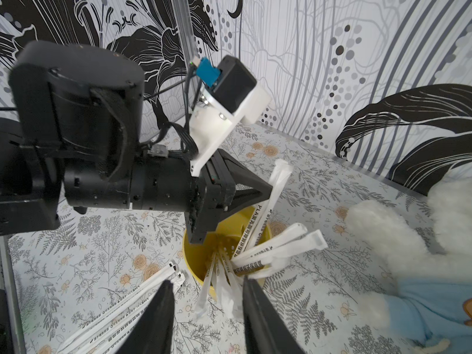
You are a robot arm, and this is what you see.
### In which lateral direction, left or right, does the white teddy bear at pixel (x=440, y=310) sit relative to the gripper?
Easy: right.

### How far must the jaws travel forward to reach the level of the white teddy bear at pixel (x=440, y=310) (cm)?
I'd say 8.8 centimeters.

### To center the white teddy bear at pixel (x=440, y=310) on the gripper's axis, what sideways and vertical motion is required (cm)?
It's 28.2 centimeters to the right and 15.6 centimeters down.

